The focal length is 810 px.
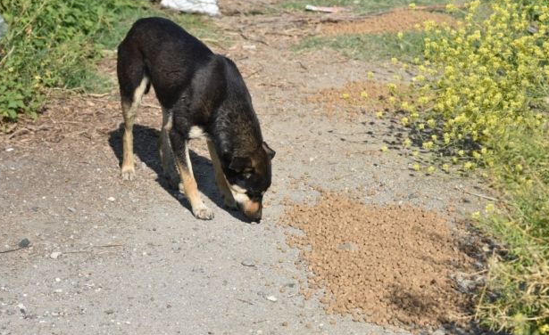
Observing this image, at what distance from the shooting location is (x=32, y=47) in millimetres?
9213

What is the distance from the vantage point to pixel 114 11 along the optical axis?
11284 mm

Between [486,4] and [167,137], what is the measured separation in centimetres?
600

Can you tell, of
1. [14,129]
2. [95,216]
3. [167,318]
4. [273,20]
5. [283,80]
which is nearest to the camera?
[167,318]

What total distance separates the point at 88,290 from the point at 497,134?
10.3 ft

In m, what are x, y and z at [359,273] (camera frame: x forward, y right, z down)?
(5.96, 0.63, 0.78)

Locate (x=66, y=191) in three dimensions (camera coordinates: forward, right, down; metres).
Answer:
(7.24, -1.86, 0.21)

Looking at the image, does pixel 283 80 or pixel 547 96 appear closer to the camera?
pixel 547 96

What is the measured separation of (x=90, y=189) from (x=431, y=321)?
3.43 m

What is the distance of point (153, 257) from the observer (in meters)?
6.25

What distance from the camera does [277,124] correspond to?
349 inches

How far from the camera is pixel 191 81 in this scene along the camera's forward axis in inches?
270

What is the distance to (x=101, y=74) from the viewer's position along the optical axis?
32.6ft

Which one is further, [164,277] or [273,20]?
[273,20]

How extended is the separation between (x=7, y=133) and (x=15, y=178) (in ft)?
3.40

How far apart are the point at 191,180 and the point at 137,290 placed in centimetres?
140

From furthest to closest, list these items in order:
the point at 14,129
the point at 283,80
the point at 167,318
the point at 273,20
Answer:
the point at 273,20 > the point at 283,80 > the point at 14,129 > the point at 167,318

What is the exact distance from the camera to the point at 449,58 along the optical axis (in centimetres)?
763

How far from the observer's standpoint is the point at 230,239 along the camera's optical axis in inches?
261

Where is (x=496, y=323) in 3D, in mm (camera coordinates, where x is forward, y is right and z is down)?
(4678, 1292, 911)

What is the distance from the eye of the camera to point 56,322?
5.39 metres

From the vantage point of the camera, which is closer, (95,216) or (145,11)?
(95,216)

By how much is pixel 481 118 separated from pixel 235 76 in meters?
2.13
